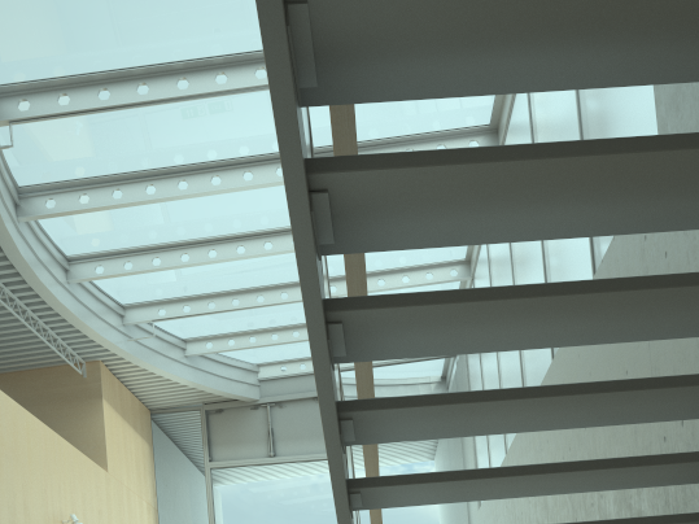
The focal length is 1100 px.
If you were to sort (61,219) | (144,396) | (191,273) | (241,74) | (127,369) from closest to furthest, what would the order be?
(241,74), (61,219), (191,273), (127,369), (144,396)

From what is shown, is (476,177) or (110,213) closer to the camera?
(476,177)

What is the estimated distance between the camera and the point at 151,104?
9380 mm

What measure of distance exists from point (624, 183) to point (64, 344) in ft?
37.8

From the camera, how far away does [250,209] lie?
1207cm

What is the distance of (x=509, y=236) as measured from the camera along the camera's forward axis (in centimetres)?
318

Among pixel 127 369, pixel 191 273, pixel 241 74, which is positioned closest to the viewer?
pixel 241 74

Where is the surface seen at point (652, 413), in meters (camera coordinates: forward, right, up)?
(3.87, 1.06, -0.50)

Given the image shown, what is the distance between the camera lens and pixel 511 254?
10.7m

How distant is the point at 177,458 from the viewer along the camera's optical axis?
17006 millimetres

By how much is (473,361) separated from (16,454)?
635 centimetres

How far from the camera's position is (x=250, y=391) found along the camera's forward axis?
17158 millimetres

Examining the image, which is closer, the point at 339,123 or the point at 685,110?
the point at 339,123

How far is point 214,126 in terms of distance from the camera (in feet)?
34.0

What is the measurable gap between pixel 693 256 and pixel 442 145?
6.61 metres

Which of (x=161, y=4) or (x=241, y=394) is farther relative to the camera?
(x=241, y=394)

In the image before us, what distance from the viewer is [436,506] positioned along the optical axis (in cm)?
1660

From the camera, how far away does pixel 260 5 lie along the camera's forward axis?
237 cm

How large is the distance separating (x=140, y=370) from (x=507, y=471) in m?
11.8

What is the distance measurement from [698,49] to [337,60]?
804 millimetres

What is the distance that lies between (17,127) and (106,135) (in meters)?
0.72

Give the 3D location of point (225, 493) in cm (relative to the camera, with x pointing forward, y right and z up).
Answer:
(1679, -193, -339)

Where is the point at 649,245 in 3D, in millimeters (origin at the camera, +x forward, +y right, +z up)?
(5534, 1439, 83)
